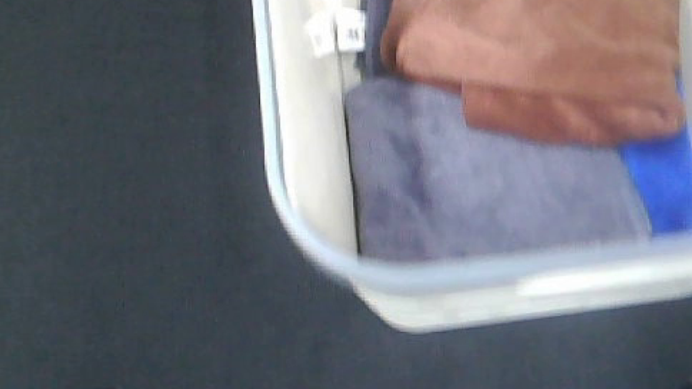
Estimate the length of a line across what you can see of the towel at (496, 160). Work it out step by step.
Physical span ≈ 15.2 cm
Edges: (354, 174), (614, 149)
Span in the image = √((614 - 354)² + (174 - 149)²) = 261 px
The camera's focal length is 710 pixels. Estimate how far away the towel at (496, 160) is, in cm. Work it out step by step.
Distance = focal length × physical span / span in the image = 710 × 15.2 / 261 = 41.3 cm
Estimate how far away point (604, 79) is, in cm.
39.1
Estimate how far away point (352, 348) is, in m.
0.44
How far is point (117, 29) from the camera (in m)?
0.51
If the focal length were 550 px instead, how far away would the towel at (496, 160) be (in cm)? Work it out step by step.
Distance = focal length × physical span / span in the image = 550 × 15.2 / 261 = 32.0 cm
